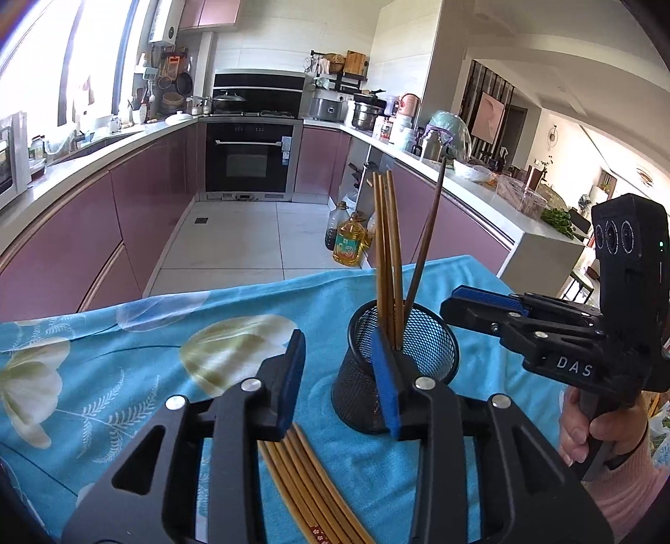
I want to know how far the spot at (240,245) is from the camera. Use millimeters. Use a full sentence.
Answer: The range from the camera to the spot at (240,245) is 1699 mm.
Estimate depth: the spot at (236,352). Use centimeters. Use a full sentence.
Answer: Along the camera's viewing axis, the spot at (236,352) is 24.9 cm out.
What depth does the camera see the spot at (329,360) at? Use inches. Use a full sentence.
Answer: Relative to the camera, the spot at (329,360) sits at a depth of 10.6 in.
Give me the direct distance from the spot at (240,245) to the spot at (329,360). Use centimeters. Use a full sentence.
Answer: distance from the spot at (240,245) to the spot at (329,360) is roughly 159.9 cm
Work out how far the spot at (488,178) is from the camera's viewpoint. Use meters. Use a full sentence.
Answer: From where the picture was taken, the spot at (488,178) is about 0.907 m away.
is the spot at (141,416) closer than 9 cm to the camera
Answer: No.
